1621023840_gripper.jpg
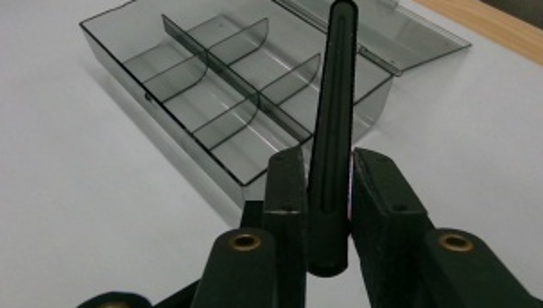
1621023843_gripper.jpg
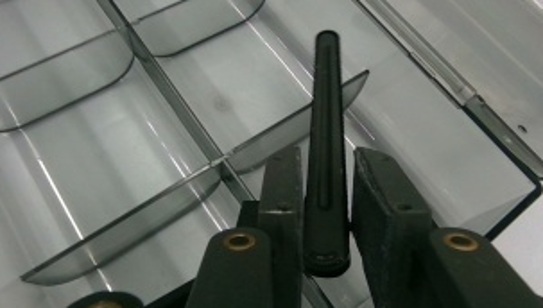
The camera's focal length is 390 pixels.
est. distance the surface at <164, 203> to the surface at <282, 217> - 5.0 centimetres
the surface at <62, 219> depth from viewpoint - 12.8 centimetres
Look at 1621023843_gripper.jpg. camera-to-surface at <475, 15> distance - 18.1 centimetres
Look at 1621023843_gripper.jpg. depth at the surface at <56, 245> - 12.4 centimetres
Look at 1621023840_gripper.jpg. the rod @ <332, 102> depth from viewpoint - 12.4 centimetres
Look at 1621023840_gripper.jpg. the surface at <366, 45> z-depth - 31.9 centimetres
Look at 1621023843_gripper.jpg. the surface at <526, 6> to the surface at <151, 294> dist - 21.2 centimetres
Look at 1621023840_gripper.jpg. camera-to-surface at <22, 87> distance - 30.1 centimetres
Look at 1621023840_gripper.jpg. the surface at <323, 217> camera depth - 9.4 centimetres
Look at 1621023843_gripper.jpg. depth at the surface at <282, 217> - 7.6 centimetres
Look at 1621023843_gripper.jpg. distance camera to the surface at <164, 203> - 11.3 centimetres
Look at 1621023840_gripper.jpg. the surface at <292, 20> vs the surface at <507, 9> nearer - the surface at <292, 20>
